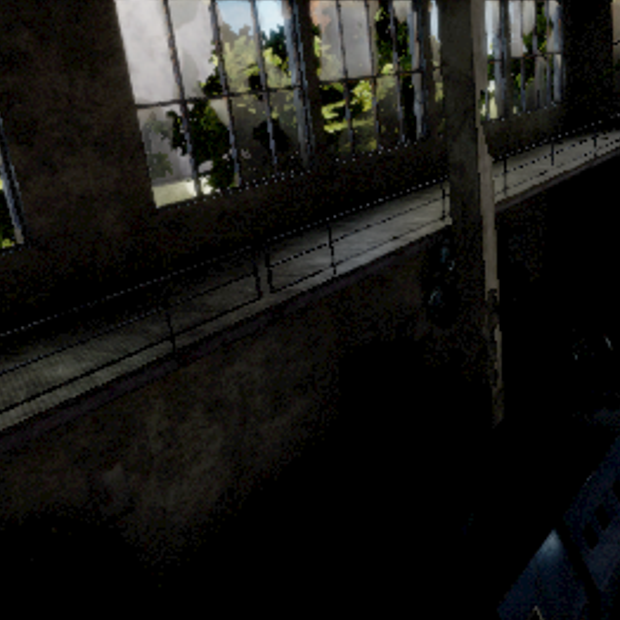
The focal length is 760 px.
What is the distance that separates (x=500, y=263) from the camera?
18.7 metres

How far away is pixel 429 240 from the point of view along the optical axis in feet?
36.9

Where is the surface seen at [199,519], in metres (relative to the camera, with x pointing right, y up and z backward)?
(-1.66, -3.16, -10.89)

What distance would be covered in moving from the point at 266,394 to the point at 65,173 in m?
4.82

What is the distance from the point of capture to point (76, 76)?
29.8 feet

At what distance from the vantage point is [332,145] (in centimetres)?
2306

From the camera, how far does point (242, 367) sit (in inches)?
457

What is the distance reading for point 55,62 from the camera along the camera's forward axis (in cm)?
883

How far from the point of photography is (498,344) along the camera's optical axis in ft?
39.1

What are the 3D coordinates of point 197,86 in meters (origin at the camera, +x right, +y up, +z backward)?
(-3.53, 6.63, -23.96)

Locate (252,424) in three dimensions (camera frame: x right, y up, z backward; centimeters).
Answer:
(-95, -188, -1181)

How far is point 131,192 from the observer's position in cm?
975

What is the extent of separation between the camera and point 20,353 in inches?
302
